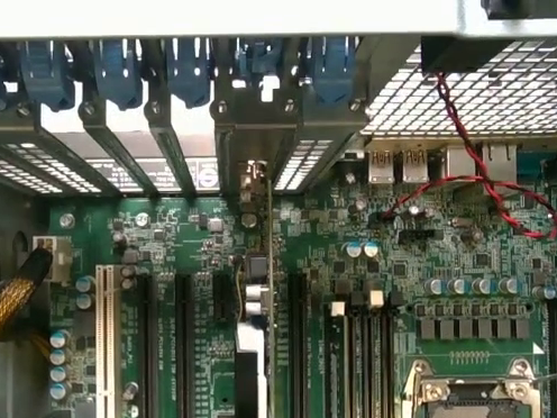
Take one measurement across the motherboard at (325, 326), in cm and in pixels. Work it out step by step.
True span: about 27.6 cm
Opposite edges: (51, 304), (549, 345)
Span in the image = sqrt((549 - 51)^2 + (345 - 304)^2) = 500 px
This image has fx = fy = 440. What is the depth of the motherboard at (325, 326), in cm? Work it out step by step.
Distance = focal length * true span / span in the image = 440 * 27.6 / 500 = 24.3 cm
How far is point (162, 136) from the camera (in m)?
0.146
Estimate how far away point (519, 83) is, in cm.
15.4
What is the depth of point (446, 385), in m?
0.239
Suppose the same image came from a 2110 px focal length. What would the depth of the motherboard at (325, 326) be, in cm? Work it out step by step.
Distance = focal length * true span / span in the image = 2110 * 27.6 / 500 = 116.5 cm
